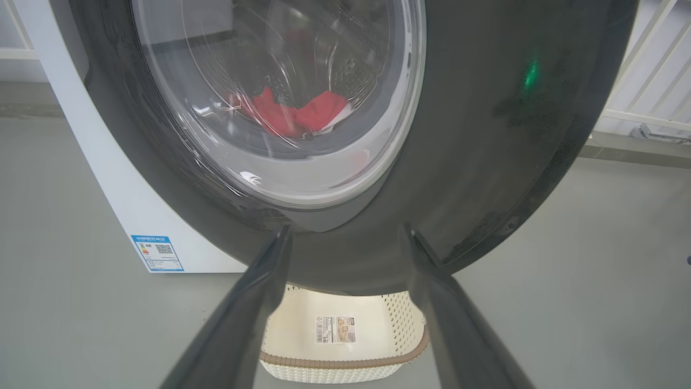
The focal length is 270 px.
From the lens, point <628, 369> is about 0.489 metres away.
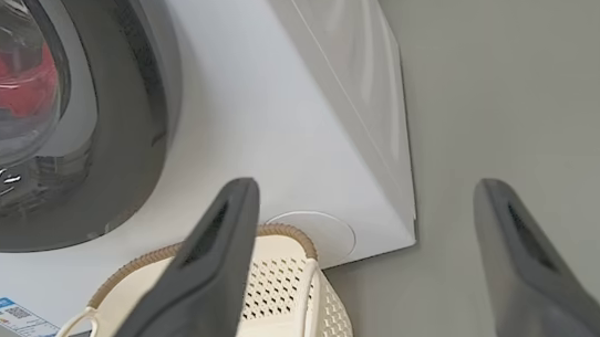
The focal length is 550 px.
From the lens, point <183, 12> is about 0.408 metres away.
